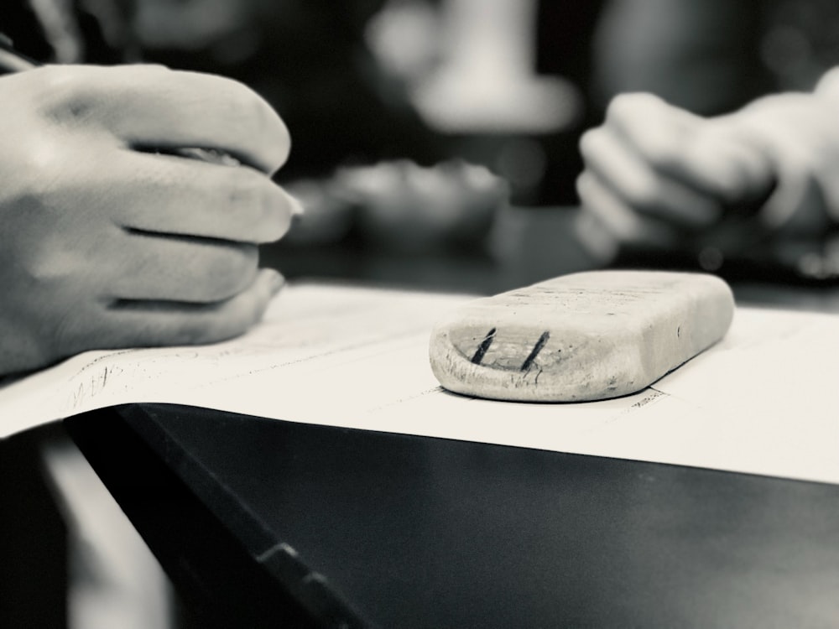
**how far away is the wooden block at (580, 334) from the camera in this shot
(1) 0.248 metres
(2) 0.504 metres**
1

